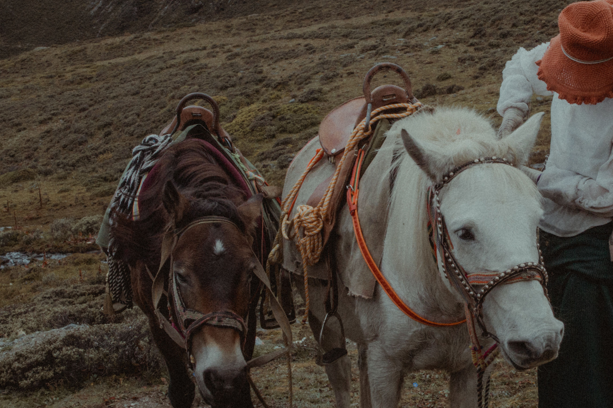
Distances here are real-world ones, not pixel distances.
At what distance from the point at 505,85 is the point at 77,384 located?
4839mm

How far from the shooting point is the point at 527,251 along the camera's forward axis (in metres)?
2.37

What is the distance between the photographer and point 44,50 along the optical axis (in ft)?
218

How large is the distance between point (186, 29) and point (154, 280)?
6266 centimetres

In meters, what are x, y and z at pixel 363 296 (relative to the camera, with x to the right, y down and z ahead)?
(0.26, 0.42, 3.27)

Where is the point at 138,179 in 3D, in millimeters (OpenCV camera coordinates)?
(-980, -146, 4578)

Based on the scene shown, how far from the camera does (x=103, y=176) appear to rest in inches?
1016

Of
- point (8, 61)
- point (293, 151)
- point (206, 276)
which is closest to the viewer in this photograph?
point (206, 276)

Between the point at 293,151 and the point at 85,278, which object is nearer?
the point at 85,278

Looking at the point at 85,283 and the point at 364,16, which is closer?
the point at 85,283

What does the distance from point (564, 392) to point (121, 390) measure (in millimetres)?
4297

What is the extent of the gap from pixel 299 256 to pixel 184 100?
1.31 m

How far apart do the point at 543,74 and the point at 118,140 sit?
28.2m

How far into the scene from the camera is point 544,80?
307 cm

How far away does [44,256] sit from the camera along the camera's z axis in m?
17.3

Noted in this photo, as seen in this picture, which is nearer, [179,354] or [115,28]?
[179,354]

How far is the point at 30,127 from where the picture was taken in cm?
3698

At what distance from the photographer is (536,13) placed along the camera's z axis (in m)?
30.1

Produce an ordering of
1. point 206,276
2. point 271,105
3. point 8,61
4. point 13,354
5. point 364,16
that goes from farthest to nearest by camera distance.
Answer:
point 8,61 → point 364,16 → point 271,105 → point 13,354 → point 206,276

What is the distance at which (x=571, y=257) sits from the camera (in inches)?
118

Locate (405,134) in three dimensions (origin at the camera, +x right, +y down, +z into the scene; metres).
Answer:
(0.35, -0.24, 2.53)

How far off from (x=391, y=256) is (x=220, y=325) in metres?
0.82

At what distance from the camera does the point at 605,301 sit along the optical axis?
301 centimetres
